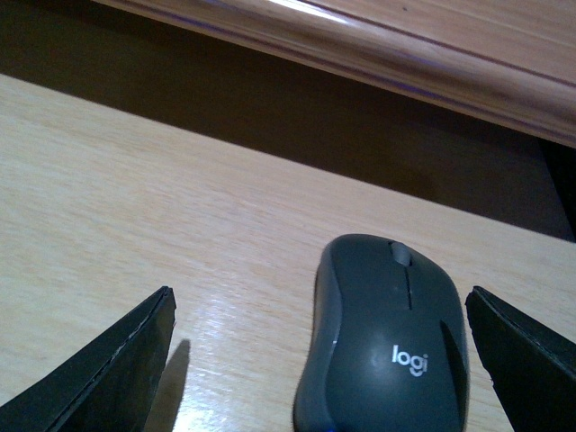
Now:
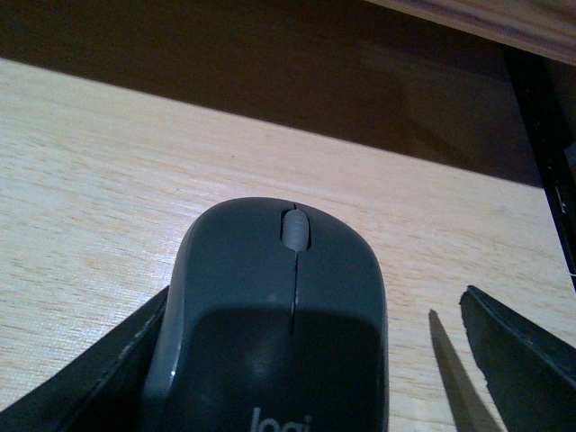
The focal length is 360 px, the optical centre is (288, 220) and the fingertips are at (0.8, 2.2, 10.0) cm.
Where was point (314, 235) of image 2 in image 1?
[413, 258]
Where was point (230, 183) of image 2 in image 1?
[339, 224]
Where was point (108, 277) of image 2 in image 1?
[265, 280]
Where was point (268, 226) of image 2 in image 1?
[383, 250]
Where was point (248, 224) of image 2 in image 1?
[368, 246]
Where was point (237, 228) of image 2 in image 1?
[361, 248]
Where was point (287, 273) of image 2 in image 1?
[402, 276]
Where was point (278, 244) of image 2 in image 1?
[392, 260]
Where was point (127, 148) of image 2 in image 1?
[268, 195]
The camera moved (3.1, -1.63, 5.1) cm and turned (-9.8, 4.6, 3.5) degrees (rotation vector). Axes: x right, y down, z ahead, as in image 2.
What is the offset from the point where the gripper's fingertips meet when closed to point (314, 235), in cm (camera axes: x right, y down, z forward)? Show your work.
Same point in image 1: (413, 258)
Lens distortion: small
Without the rotation = (413, 258) rotated by (9.8, -4.6, -3.5) degrees = (381, 189)
Disparity in x = 381 - 314 = 67 px
Pixels from centre = 381 - 288 = 93 px
Depth = (focal length * move right - pixels from centre * move ahead) / disparity = (360 * 3.1 - 93 * 5.1) / 67 = (1116 - 474.3) / 67 = 641.7 / 67 = 9.6 cm
Right of the camera = (x - centre x) * depth / focal length = (314 - 288) * 9.6 / 360 = 0.7 cm
Down from the camera = (y - centre y) * depth / focal length = (235 - 220) * 9.6 / 360 = 0.4 cm
From the fingertips = (right, down, depth) - fingertips = (0.7, 0.4, 9.6) - (0.8, 2.2, 10.0) = (-0.1, -1.8, -0.4) cm
Would closing now pinch that exact spot? maybe
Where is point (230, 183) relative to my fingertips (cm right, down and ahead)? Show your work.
Same point in image 1: (339, 224)
Lens distortion: small
Without the rotation = (339, 224) rotated by (9.8, -4.6, -3.5) degrees = (308, 160)
Disparity in x = 308 - 230 = 78 px
Pixels from centre = 308 - 288 = 20 px
Depth = (focal length * move right - pixels from centre * move ahead) / disparity = (360 * 3.1 - 20 * 5.1) / 78 = (1116 - 102) / 78 = 1014 / 78 = 13.0 cm
Right of the camera = (x - centre x) * depth / focal length = (230 - 288) * 13.0 / 360 = -2.1 cm
Down from the camera = (y - centre y) * depth / focal length = (183 - 220) * 13.0 / 360 = -1.3 cm
From the fingertips = (right, down, depth) - fingertips = (-2.1, -1.3, 13.0) - (0.8, 2.2, 10.0) = (-2.9, -3.5, 3.0) cm
Would closing now pinch that exact spot? no
